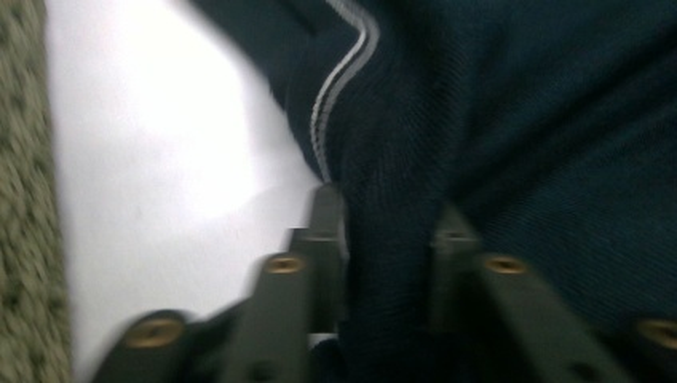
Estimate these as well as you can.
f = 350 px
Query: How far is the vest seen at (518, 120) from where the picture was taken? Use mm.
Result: roughly 122 mm
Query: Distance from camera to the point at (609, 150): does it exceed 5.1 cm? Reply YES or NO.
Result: YES
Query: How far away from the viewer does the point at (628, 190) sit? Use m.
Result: roughly 0.117 m
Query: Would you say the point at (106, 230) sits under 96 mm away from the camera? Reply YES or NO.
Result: NO
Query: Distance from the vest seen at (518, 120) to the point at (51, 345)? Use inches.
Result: roughly 6.3 in
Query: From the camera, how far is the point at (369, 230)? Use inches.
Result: roughly 3.6 in
